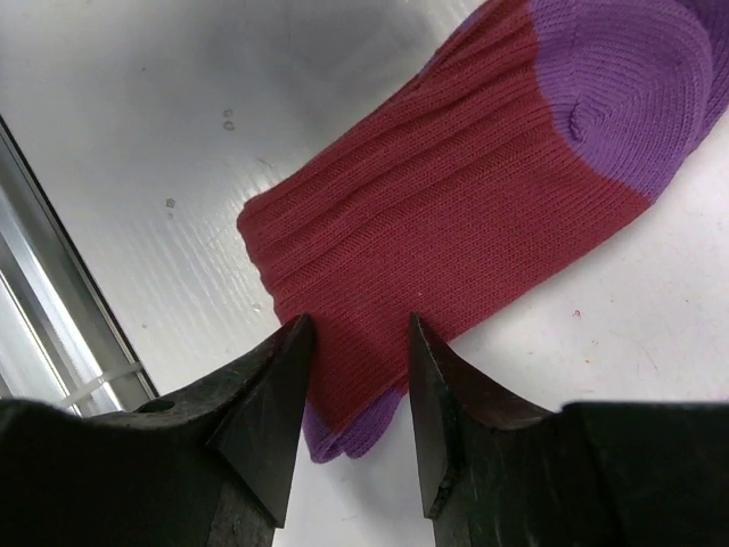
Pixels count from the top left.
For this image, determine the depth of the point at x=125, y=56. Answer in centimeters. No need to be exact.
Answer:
18 cm.
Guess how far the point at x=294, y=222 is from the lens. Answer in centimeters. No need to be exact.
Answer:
15 cm.
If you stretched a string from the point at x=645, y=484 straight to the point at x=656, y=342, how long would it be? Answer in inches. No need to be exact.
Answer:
6 in.
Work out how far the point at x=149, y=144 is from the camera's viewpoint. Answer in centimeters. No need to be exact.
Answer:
18 cm.
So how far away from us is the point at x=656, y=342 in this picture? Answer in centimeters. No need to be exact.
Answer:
16 cm.
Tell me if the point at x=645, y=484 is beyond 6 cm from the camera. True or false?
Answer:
False.
